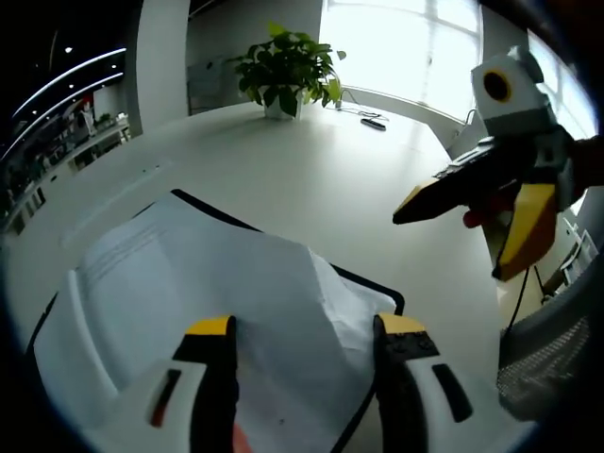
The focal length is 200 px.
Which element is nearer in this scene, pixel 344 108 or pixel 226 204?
pixel 226 204

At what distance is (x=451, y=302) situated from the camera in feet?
0.46

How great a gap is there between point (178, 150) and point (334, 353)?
0.50 metres

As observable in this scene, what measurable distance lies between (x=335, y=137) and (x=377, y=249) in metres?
0.38

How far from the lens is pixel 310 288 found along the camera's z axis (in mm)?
138

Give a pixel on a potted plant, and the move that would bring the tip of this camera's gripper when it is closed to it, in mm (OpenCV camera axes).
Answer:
[288, 66], offset (-52, -538, 336)

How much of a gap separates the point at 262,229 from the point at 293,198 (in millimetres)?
66

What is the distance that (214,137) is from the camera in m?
0.45

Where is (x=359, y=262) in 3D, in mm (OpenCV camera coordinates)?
(50, 33, 176)

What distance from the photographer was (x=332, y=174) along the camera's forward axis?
12.06 inches

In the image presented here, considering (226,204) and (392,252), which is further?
(226,204)

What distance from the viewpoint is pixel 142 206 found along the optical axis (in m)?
0.22

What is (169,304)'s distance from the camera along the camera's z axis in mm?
116

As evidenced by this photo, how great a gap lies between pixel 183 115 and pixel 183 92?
345mm

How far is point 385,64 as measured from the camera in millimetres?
1447

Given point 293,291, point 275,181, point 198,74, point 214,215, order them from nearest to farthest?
point 293,291, point 214,215, point 275,181, point 198,74

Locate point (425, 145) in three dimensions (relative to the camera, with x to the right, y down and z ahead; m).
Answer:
(0.427, -0.287, 0.570)

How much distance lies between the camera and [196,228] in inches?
7.28
